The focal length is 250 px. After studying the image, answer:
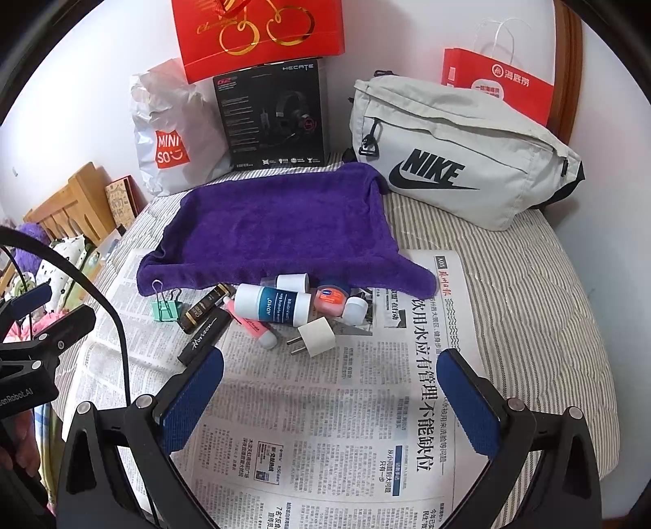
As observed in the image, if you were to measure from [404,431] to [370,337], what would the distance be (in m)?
0.102

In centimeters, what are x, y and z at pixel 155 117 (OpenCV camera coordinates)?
(-31.7, -28.7, 29.8)

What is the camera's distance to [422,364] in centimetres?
22.3

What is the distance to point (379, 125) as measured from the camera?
342mm

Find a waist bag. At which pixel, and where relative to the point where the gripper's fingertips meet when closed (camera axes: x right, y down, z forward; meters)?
(460, 154), offset (0.185, -0.213, 0.166)

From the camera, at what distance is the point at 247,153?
0.472 m

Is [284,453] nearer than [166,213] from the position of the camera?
Yes

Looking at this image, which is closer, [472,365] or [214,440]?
[214,440]

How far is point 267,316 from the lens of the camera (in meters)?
0.237

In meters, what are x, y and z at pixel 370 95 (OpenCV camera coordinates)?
(0.063, -0.292, 0.324)

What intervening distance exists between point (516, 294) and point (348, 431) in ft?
0.879

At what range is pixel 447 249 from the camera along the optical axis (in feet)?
1.010

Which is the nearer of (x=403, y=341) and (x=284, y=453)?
(x=284, y=453)

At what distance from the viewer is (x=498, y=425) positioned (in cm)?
5.3

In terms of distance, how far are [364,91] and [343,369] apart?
1.298 ft

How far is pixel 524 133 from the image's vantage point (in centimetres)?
22.4

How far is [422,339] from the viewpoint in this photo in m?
0.240

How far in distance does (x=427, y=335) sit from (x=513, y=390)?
11.9 cm
